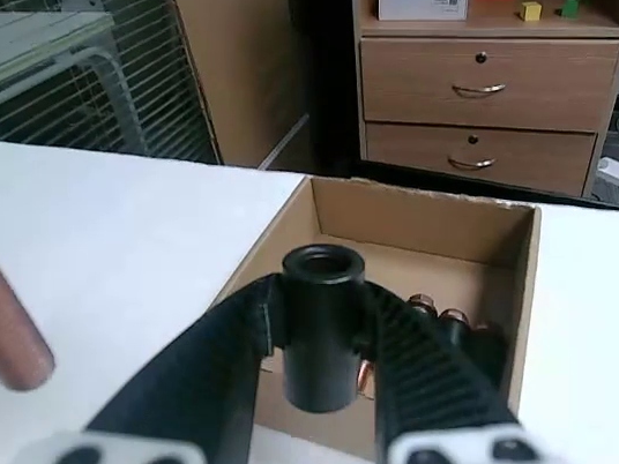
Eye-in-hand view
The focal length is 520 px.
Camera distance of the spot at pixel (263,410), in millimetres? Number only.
269
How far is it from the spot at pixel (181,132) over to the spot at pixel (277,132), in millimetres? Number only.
326
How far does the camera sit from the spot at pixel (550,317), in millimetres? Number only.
309
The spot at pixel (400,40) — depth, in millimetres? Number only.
1064
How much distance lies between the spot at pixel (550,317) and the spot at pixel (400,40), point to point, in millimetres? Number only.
880
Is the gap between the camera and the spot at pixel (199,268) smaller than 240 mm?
no
